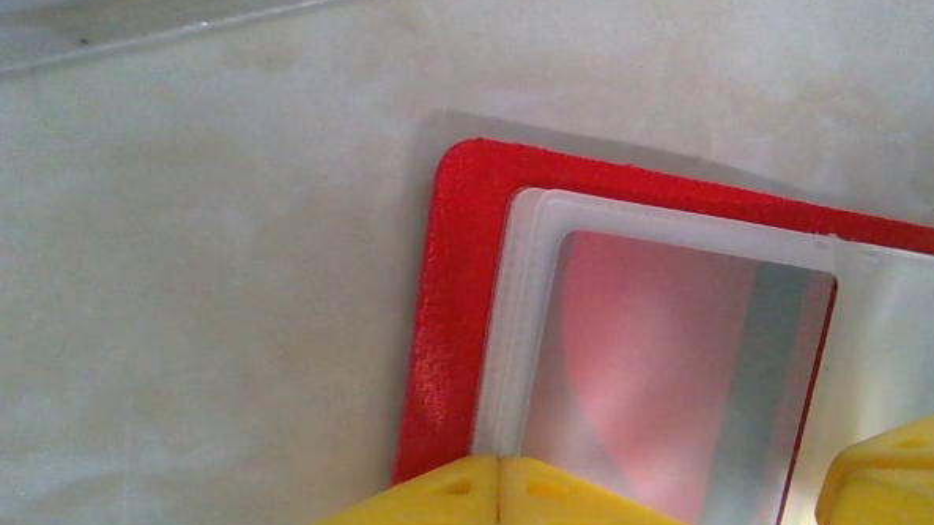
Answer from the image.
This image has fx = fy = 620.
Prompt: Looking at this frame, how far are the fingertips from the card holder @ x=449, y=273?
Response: 0.034 meters

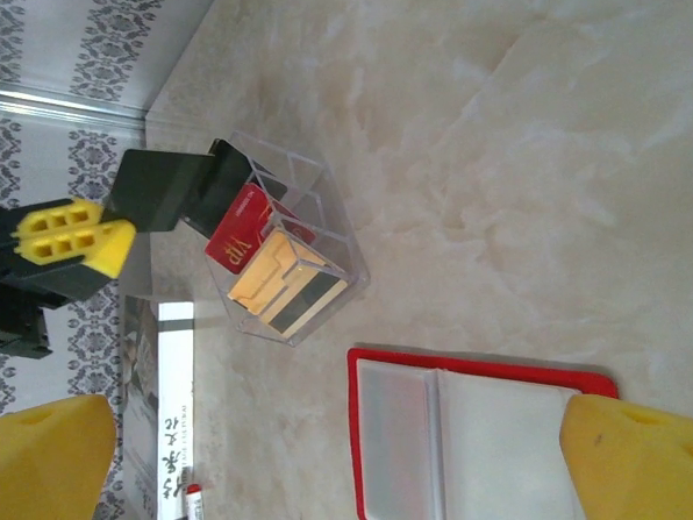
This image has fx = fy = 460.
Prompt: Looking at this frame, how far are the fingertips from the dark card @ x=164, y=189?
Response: 0.237 meters

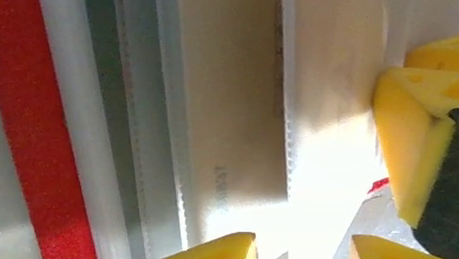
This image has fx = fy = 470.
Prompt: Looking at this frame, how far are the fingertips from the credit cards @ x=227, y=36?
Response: 0.048 meters

